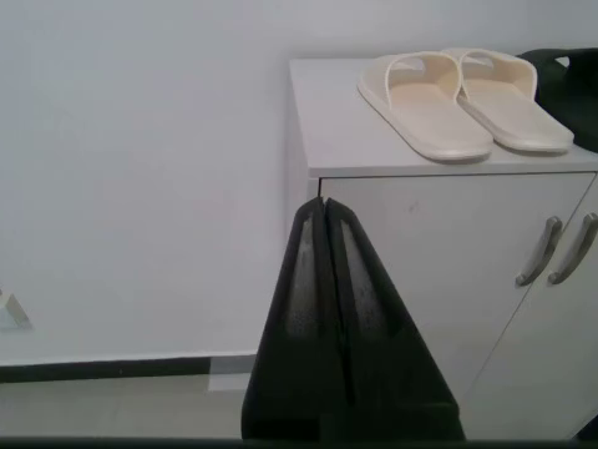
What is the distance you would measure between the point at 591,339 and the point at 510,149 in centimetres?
34.1

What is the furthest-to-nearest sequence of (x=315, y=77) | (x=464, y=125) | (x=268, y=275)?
(x=268, y=275)
(x=315, y=77)
(x=464, y=125)

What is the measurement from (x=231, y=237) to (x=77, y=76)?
321mm

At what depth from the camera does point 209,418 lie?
856 mm

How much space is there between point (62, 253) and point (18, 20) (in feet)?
1.18

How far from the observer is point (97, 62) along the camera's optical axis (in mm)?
501

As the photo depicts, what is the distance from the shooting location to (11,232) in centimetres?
63.6

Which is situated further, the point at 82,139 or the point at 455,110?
the point at 82,139

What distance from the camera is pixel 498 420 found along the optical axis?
695 mm

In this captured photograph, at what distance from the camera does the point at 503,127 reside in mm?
345

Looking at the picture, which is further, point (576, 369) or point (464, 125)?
point (576, 369)

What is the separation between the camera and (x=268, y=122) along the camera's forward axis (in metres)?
0.57

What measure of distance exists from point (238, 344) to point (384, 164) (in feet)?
2.21

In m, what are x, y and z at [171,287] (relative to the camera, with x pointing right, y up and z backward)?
(-0.239, -0.117, -0.745)

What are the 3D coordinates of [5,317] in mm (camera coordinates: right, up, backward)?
(-540, -170, -722)

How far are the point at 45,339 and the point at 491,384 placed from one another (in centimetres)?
82.2

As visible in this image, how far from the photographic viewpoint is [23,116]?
0.53 metres

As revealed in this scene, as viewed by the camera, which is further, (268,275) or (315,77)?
(268,275)

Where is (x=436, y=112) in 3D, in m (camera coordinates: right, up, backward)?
(0.121, 0.099, -0.364)

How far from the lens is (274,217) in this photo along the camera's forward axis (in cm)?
67.0

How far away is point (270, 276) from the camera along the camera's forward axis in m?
0.74

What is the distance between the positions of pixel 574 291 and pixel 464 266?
155 mm

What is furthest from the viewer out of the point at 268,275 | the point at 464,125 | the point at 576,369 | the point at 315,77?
the point at 268,275
